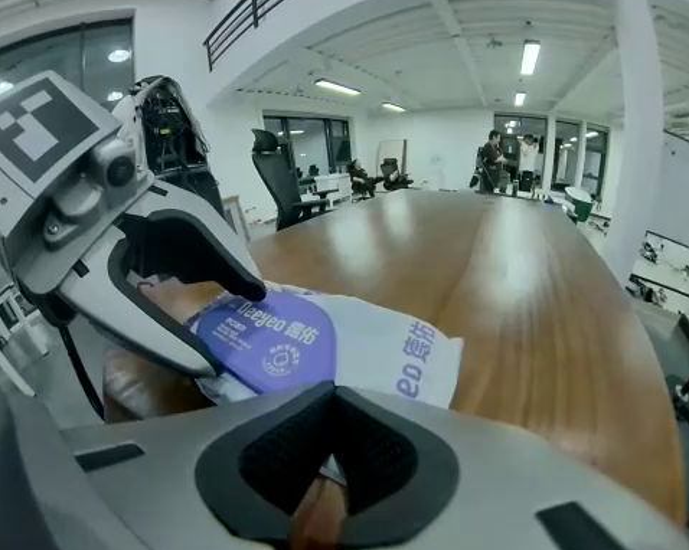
When the surface at column 232, row 85 and the surface at column 144, row 244 are compared by distance to the camera, the closer is the surface at column 144, row 244.
The direct distance between the surface at column 352, row 153 and the surface at column 451, row 140 works out to 9.7 ft.
The distance of the surface at column 244, row 125 from the surface at column 232, row 85 is about 4.0 ft.
From the surface at column 144, row 244 to the surface at column 322, row 350 it is 0.5 ft.
